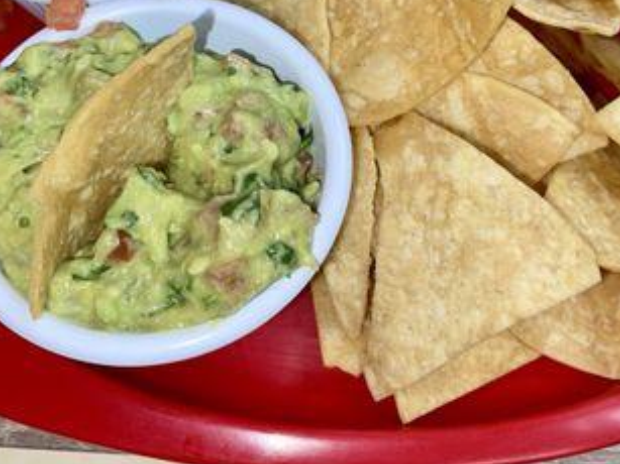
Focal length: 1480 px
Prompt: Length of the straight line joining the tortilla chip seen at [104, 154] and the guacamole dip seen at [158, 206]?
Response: Roughly 1.9 centimeters.

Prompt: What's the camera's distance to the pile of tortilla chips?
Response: Roughly 40.6 centimeters.

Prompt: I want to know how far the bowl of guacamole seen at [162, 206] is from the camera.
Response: 36.0 centimeters, roughly.

